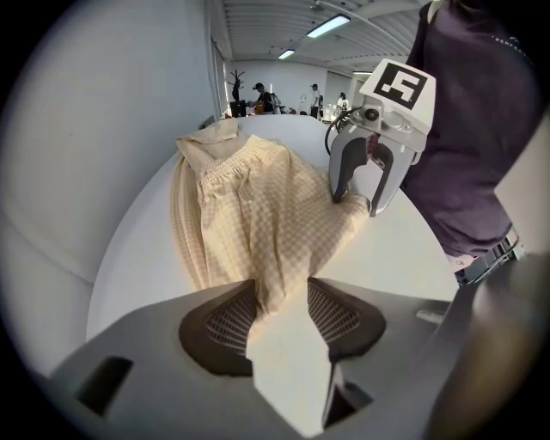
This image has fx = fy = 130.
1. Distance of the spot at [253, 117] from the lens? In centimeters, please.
60.7
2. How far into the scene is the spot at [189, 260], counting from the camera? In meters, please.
0.132
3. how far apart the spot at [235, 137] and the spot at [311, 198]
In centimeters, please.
34.9
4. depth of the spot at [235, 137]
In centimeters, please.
36.5
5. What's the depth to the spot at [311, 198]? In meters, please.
0.171
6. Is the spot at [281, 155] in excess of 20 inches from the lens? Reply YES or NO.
NO.
